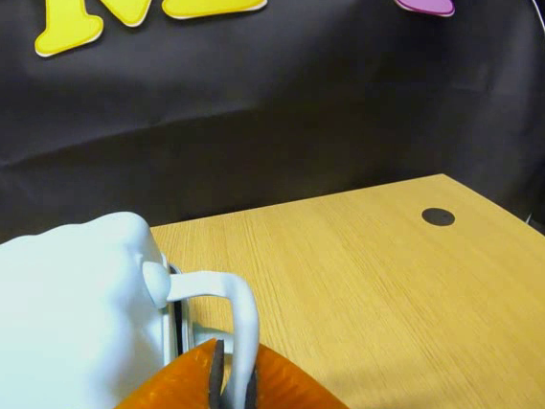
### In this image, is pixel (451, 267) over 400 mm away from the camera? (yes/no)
no

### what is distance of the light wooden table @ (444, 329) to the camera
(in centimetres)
Along the camera's viewing axis, the light wooden table @ (444, 329) is 23.6 cm out.

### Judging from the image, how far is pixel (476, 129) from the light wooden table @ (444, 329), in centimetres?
A straight line from pixel (476, 129) to the light wooden table @ (444, 329) would be 46.9 cm long.

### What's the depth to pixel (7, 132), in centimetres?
Looking through the camera, pixel (7, 132) is about 31.6 cm away.

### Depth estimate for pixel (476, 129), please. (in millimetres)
The camera is separated from pixel (476, 129) by 495 mm.

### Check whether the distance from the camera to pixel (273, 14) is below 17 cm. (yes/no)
no

